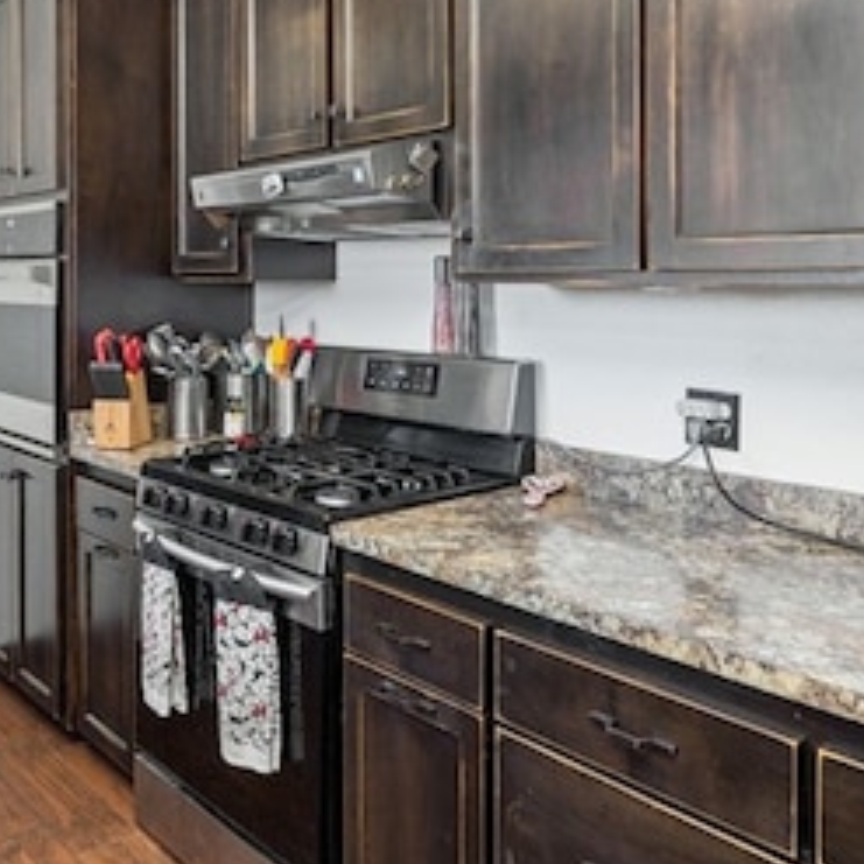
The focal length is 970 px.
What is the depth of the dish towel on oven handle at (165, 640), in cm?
224.6
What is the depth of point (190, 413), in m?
2.96
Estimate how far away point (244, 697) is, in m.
2.02
